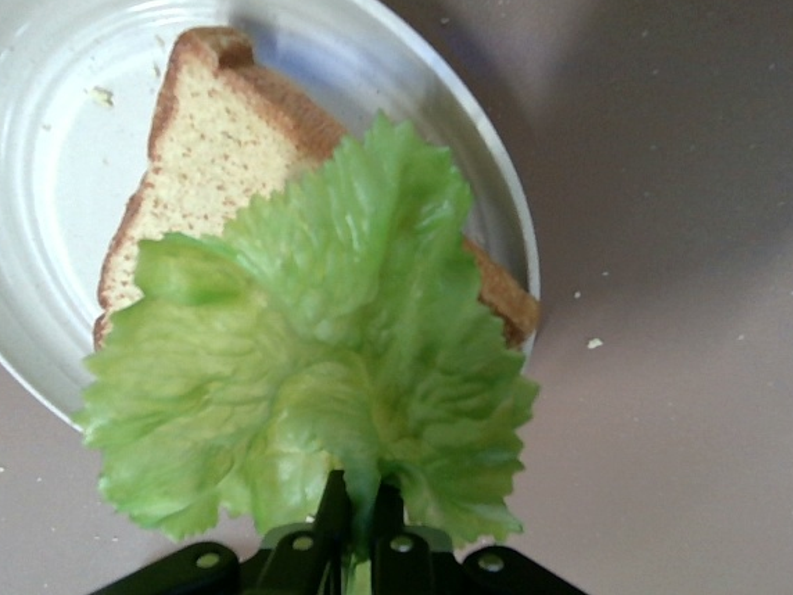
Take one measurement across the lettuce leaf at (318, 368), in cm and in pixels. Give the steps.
Actual span ≈ 10.9 cm
Opposite edges: (89, 446), (488, 311)
Span in the image = √((488 - 89)² + (446 - 311)²) = 421 px
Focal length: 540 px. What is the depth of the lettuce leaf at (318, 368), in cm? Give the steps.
Depth = focal length · actual span / span in the image = 540 · 10.9 / 421 = 14.0 cm
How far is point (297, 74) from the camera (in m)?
0.14
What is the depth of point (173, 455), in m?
0.14
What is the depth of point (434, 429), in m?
0.14
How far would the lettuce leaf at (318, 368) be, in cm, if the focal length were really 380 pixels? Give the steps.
Depth = focal length · actual span / span in the image = 380 · 10.9 / 421 = 9.8 cm
